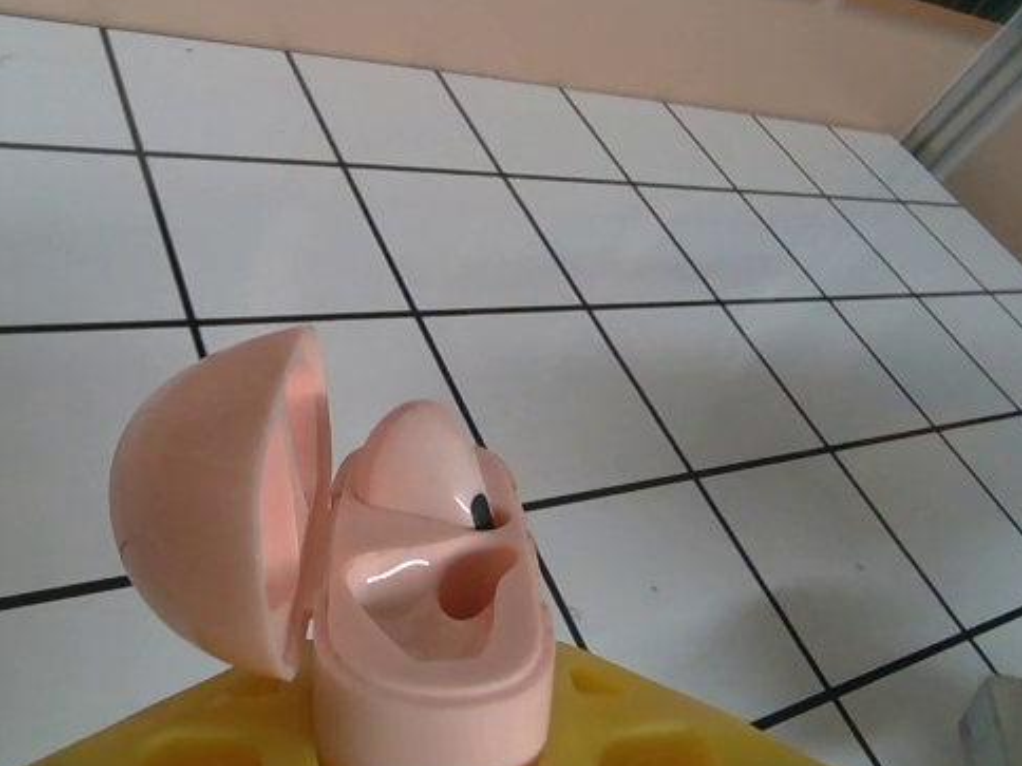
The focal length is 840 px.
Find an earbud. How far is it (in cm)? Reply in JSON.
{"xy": [414, 465], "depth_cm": 8.5}
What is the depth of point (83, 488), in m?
0.260
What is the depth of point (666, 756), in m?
0.069
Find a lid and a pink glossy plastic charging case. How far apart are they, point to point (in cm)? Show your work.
Lid: at (218, 492), depth ≈ 6.4 cm
Pink glossy plastic charging case: at (410, 566), depth ≈ 7.8 cm
Gap across the image ≈ 1.7 cm
Depth gap = 7.8 − 6.4 = 1.4 cm
Total distance = √(gap across the image² + depth gap²) = √(1.7² + 1.4²) = 2.2 cm
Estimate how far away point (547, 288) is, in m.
0.415
